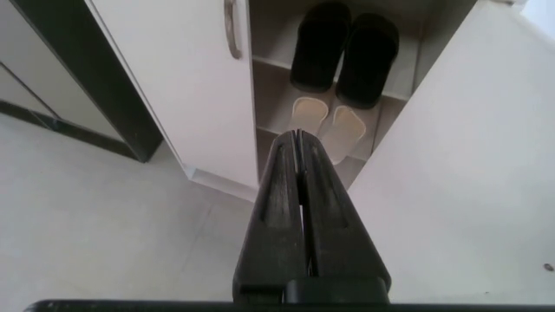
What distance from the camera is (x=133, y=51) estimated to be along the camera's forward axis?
565 mm

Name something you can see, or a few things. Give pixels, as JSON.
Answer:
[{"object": "pale floor", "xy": [103, 224]}]

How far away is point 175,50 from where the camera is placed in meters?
0.53
